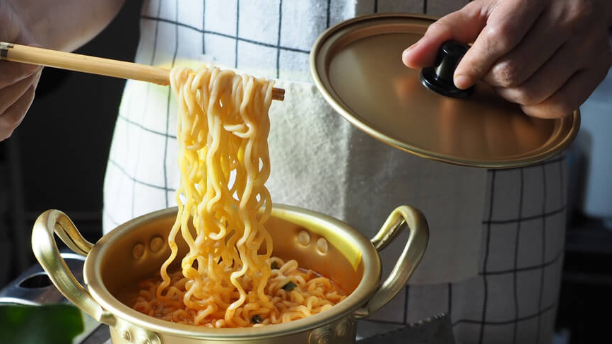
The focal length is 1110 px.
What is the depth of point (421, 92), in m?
0.687
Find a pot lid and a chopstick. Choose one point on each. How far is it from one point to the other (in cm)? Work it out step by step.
Pot lid: at (422, 109), depth: about 67.7 cm
Chopstick: at (88, 63), depth: about 64.4 cm
Difference in the image plane: about 20.0 cm
Depth difference = 67.7 - 64.4 = 3.3 cm
Distance = sqrt(difference in the image plane^2 + depth difference^2) = sqrt(20.0^2 + 3.3^2) = 20.3 cm
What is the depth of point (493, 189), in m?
0.876
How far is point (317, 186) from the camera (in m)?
0.855
